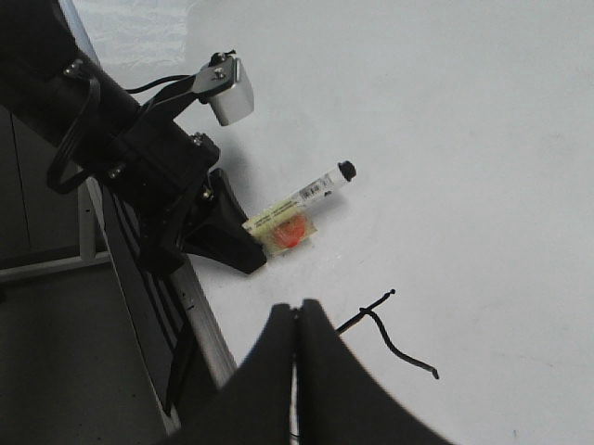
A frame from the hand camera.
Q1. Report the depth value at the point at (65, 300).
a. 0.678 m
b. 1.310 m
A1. b. 1.310 m

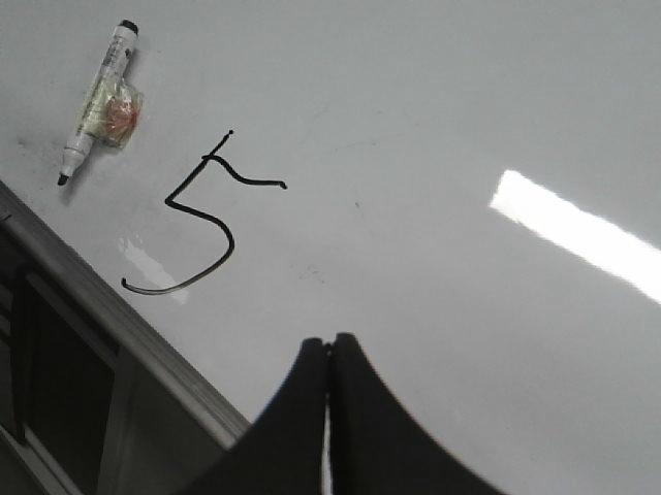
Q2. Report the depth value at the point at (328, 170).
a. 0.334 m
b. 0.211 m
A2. a. 0.334 m

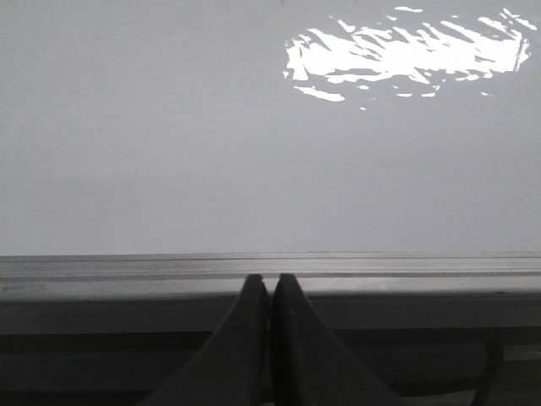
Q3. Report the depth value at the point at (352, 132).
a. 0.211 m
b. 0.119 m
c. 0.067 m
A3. a. 0.211 m

